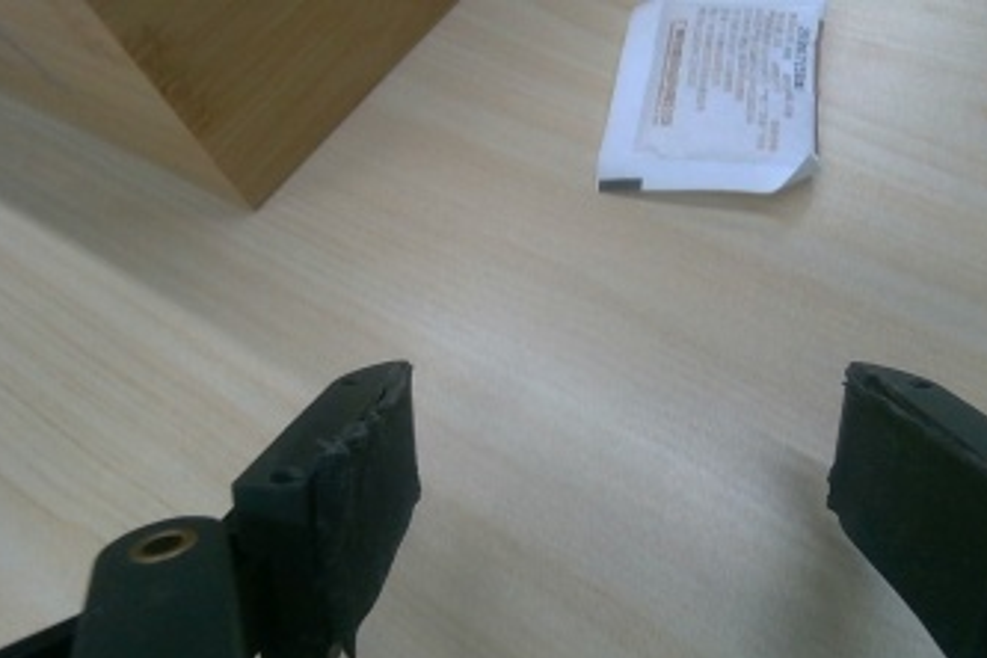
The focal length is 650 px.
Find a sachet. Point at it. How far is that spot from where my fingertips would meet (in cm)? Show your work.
Where the fingertips would meet: pixel (616, 393), depth ≈ 11.2 cm
Sachet: pixel (715, 99), depth ≈ 15.2 cm
Ahead = object depth − fingertip depth = 15.2 − 11.2 = 4.0 cm
Right of the fingertips ≈ 2.7 cm
Down from the fingertips ≈ -6.7 cm
Straight-line distance = √(ahead² + right² + down²) = √(4.0² + 2.7² + (-6.7)²) = 8.3 cm
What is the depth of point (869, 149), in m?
0.149
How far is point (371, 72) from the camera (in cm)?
16.9
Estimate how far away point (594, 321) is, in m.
0.135
